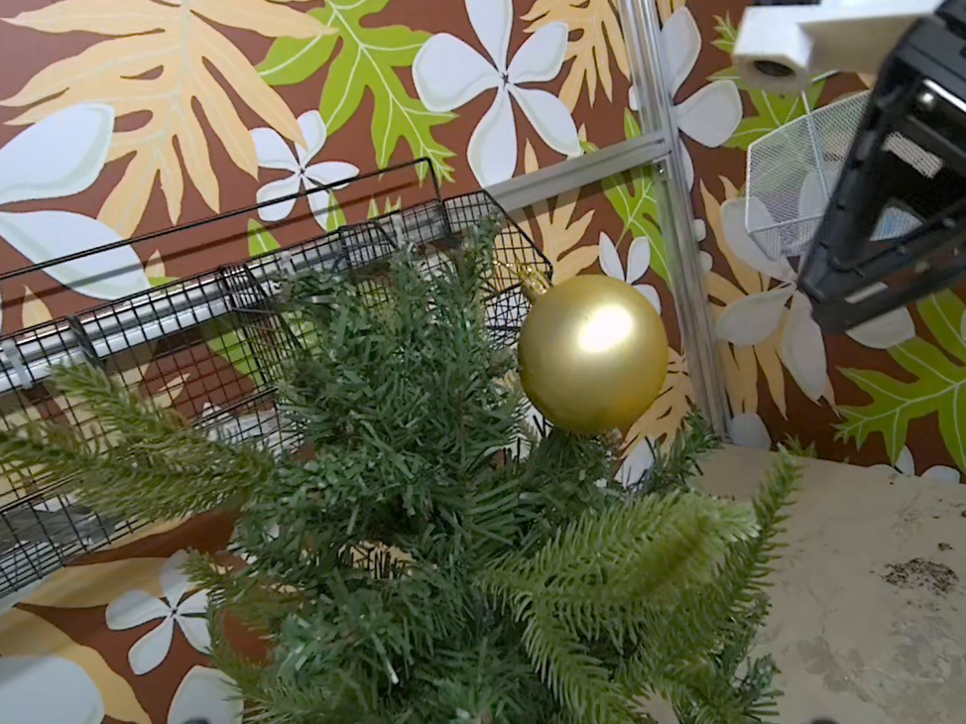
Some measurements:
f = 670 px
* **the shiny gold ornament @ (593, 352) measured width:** 55 mm.
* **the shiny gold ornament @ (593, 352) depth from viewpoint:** 236 mm.
